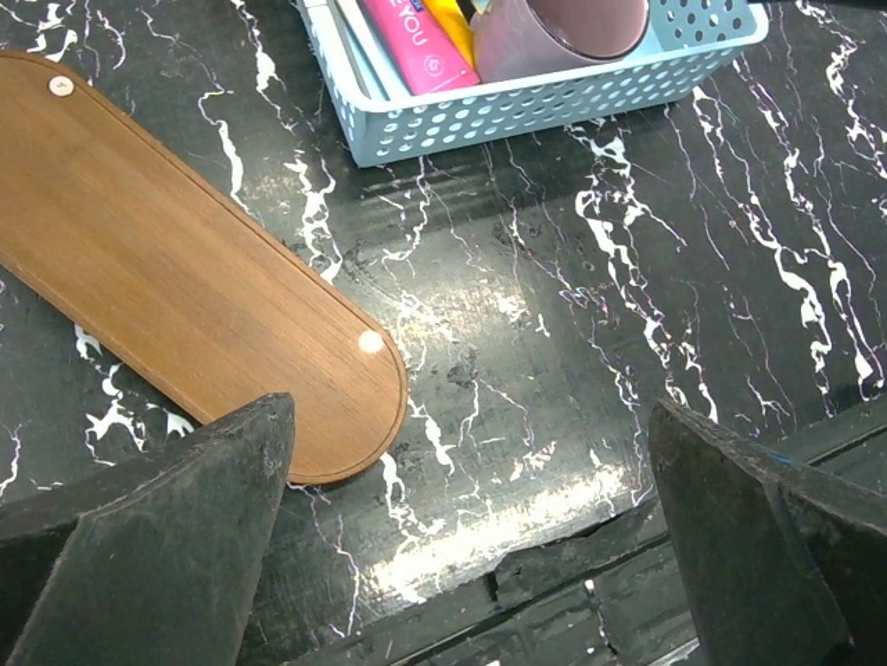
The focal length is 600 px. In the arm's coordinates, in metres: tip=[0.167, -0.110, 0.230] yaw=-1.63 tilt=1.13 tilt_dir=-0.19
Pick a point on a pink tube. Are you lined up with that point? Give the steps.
Pink tube: at (412, 42)
Where the gripper would land if it went straight down: (376, 448)
Gap right in the image ≈ 0.011 m
Gap up in the image ≈ 0.266 m
Image right, in the arm's axes = (cos(yaw), sin(yaw)) = (cos(-1.63), sin(-1.63)) = (-0.059, -0.998)
Image up, in the arm's axes = (-sin(yaw), cos(yaw)) = (0.998, -0.059)
Move = gap right · image right + gap up · image up = 0.011 · (-0.059, -0.998) + 0.266 · (0.998, -0.059) = (0.265, -0.027) m
New position = tip + move = (0.167, -0.110) + (0.265, -0.027) = (0.432, -0.137) m
Length of the move = √(0.265² + (-0.027)²) = 0.266 m
Lined up (within 0.02 m)? 0.266 ≥ 0.02, so no
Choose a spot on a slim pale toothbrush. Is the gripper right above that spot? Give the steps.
Slim pale toothbrush: at (374, 53)
Where the gripper would land if it went straight down: (376, 448)
Gap right in the image ≈ -0.011 m
Gap up in the image ≈ 0.260 m
Image right, in the arm's axes = (cos(yaw), sin(yaw)) = (cos(-1.63), sin(-1.63)) = (-0.059, -0.998)
Image up, in the arm's axes = (-sin(yaw), cos(yaw)) = (0.998, -0.059)
Move = gap right · image right + gap up · image up = -0.011 · (-0.059, -0.998) + 0.260 · (0.998, -0.059) = (0.260, -0.004) m
New position = tip + move = (0.167, -0.110) + (0.260, -0.004) = (0.427, -0.114) m
Length of the move = √(0.260² + (-0.004)²) = 0.260 m
Lined up (within 0.02 m)? 0.260 ≥ 0.02, so no
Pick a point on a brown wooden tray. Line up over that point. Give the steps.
Brown wooden tray: at (151, 264)
Where the gripper would land if it went straight down: (376, 448)
Gap right in the image ≈ -0.124 m
Gap up in the image ≈ 0.094 m
Image right, in the arm's axes = (cos(yaw), sin(yaw)) = (cos(-1.63), sin(-1.63)) = (-0.059, -0.998)
Image up, in the arm's axes = (-sin(yaw), cos(yaw)) = (0.998, -0.059)
Move = gap right · image right + gap up · image up = -0.124 · (-0.059, -0.998) + 0.094 · (0.998, -0.059) = (0.101, 0.118) m
New position = tip + move = (0.167, -0.110) + (0.101, 0.118) = (0.268, 0.008) m
Length of the move = √(0.101² + 0.118²) = 0.155 m
Lined up to begin with (within 0.02 m)? 0.155 ≥ 0.02, so no
